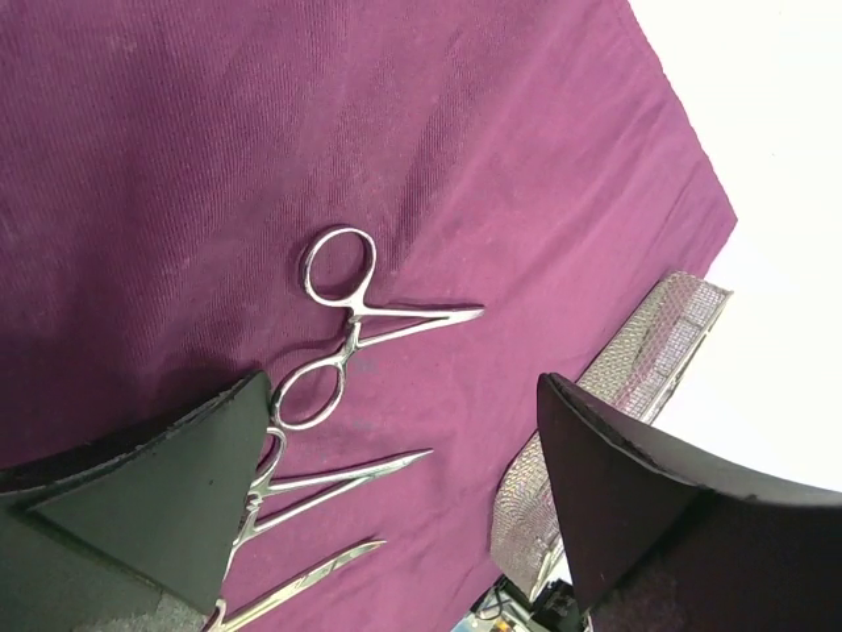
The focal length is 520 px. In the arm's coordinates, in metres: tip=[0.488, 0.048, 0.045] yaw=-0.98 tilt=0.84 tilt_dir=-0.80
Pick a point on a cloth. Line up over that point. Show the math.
Cloth: at (509, 144)
Spot straight below the gripper: (335, 333)
Gap right in the picture ≈ 0.086 m
Gap up in the picture ≈ 0.034 m
Picture right, in the arm's axes = (cos(yaw), sin(yaw)) = (cos(-0.98), sin(-0.98)) = (0.557, -0.830)
Picture up, in the arm's axes = (-sin(yaw), cos(yaw)) = (0.830, 0.557)
Move = gap right * picture right + gap up * picture up = 0.086 * (0.557, -0.830) + 0.034 * (0.830, 0.557) = (0.076, -0.052) m
Target = tip + move = (0.488, 0.048) + (0.076, -0.052) = (0.564, -0.004) m
Length of the move = sqrt(0.076^2 + (-0.052)^2) = 0.092 m
Lined up already (within 0.02 m)? 0.092 >= 0.02, so no
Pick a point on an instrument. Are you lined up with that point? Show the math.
Instrument: at (434, 319)
Spot straight below the gripper: (335, 333)
Gap right in the picture ≈ 0.048 m
Gap up in the picture ≈ -0.027 m (measured in the arm's xy plane; from this camera angle, the point appears above the landing spot)
Picture right, in the arm's axes = (cos(yaw), sin(yaw)) = (cos(-0.98), sin(-0.98)) = (0.557, -0.830)
Picture up, in the arm's axes = (-sin(yaw), cos(yaw)) = (0.830, 0.557)
Move = gap right * picture right + gap up * picture up = 0.048 * (0.557, -0.830) + (-0.027) * (0.830, 0.557) = (0.004, -0.055) m
Target = tip + move = (0.488, 0.048) + (0.004, -0.055) = (0.492, -0.007) m
Length of the move = sqrt(0.004^2 + (-0.055)^2) = 0.055 m
Lined up (within 0.02 m)? 0.055 >= 0.02, so no
